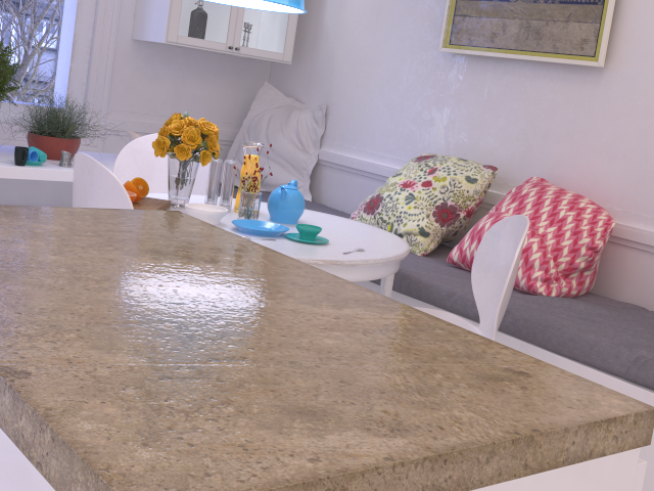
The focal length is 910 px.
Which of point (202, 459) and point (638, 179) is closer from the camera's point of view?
point (202, 459)

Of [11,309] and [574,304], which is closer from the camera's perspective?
[11,309]

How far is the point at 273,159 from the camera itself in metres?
5.26

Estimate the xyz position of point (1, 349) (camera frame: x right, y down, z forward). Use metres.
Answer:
(-0.33, 0.10, 0.94)

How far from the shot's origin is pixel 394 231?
400 centimetres

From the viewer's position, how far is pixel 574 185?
12.6 feet

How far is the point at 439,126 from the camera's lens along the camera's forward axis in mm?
4481

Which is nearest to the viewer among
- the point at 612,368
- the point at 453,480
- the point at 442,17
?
the point at 453,480

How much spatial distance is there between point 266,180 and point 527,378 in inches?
166

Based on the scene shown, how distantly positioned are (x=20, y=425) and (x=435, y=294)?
8.79 ft

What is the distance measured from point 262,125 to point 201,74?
0.47 metres

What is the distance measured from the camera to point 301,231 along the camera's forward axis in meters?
3.01

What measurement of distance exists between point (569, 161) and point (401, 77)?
120cm

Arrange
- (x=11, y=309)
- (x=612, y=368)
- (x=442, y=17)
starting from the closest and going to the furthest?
(x=11, y=309), (x=612, y=368), (x=442, y=17)

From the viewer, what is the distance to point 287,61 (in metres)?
5.25

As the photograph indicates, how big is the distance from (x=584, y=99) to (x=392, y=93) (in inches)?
48.5

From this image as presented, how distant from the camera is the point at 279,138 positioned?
527 cm

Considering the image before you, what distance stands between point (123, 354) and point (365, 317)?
40 centimetres

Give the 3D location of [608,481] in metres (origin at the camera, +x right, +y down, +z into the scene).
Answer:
(0.32, 0.26, 1.02)

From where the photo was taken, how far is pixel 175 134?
127 inches

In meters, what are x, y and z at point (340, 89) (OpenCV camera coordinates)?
(0.08, -0.88, 5.10)

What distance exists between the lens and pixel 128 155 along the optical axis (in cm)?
393

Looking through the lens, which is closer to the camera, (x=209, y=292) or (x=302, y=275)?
(x=209, y=292)
